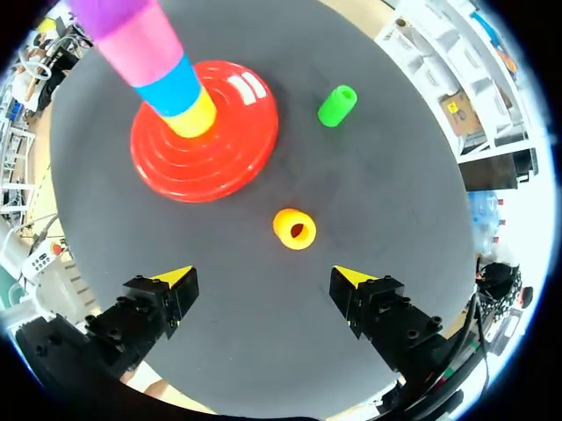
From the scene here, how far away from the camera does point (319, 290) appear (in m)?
0.19

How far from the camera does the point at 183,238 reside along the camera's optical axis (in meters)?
0.18

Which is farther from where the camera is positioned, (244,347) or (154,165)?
(244,347)

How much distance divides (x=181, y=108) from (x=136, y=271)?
0.652ft

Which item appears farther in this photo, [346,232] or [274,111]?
[346,232]

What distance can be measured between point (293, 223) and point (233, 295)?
11.4 cm

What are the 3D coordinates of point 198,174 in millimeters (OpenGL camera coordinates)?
(-67, 29, -161)

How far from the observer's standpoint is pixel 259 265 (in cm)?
18.4

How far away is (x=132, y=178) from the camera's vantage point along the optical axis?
179 mm

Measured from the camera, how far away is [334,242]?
18.8cm

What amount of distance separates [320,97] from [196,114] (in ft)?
0.47

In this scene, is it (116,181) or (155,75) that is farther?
(116,181)

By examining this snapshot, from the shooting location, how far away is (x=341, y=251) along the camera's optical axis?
0.19 meters

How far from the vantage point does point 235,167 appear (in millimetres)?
164

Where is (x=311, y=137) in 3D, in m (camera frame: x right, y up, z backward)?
(0.044, 0.073, -0.187)

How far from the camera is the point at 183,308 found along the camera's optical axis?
3.28 inches

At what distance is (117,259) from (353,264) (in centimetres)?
30.0
